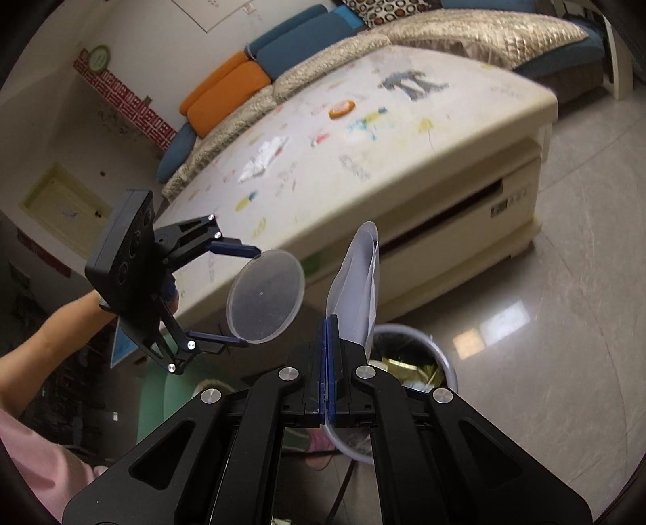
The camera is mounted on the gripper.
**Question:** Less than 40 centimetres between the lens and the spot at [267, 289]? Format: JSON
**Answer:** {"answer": true}

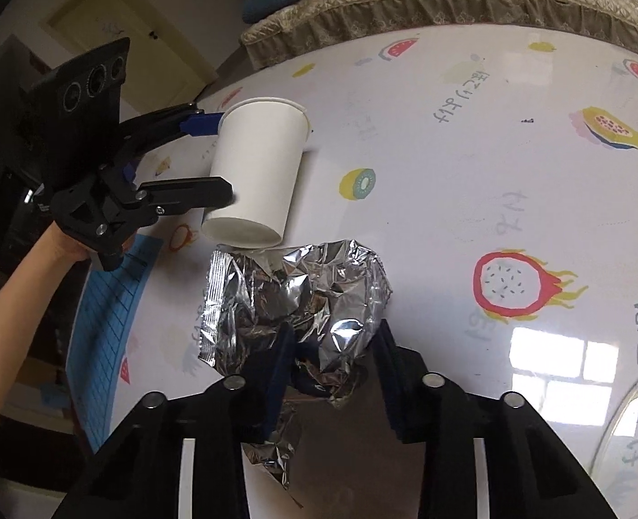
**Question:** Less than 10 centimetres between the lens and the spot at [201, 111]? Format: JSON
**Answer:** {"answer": false}

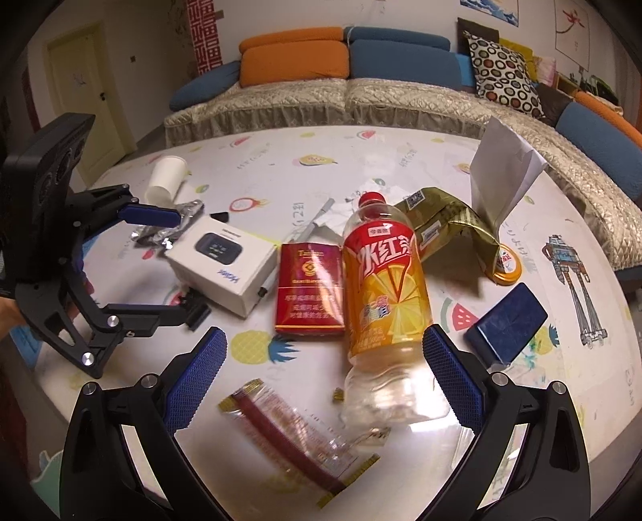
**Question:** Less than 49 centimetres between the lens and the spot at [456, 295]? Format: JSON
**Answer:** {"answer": true}

